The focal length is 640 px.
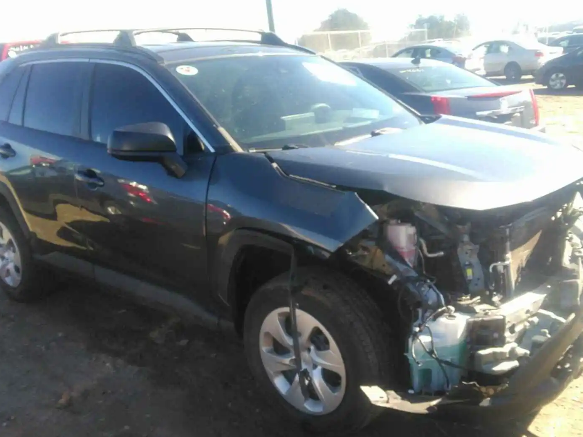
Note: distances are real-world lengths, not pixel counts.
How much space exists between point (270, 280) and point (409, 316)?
31.6 inches

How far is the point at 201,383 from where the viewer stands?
390 centimetres

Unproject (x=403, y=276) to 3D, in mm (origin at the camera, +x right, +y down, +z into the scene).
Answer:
(486, 252, 2748)

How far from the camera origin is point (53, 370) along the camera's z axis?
421 cm

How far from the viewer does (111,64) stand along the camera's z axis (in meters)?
4.09

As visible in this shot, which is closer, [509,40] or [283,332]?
[283,332]

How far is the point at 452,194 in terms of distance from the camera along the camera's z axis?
2.71m

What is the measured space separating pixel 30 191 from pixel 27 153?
0.88 feet

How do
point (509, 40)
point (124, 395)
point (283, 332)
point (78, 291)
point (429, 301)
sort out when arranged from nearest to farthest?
point (429, 301)
point (283, 332)
point (124, 395)
point (78, 291)
point (509, 40)

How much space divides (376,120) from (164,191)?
4.63 ft

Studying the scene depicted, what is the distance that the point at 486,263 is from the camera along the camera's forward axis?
292 centimetres

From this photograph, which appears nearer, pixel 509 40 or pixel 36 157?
pixel 36 157

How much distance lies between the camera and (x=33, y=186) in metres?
4.56

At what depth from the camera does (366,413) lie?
2.92 meters

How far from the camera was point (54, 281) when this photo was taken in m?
5.20

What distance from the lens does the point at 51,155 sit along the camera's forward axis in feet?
14.2

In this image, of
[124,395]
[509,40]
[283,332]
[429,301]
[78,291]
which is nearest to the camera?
[429,301]

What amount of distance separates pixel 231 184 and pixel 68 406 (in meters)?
1.71

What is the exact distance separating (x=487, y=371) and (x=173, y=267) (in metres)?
1.86

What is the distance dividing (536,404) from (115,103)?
2.92 m

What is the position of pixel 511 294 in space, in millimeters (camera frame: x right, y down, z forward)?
(1012, 351, 2871)

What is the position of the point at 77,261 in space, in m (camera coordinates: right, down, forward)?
(-1.45, 0.29, 4.44)

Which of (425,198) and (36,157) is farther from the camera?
(36,157)
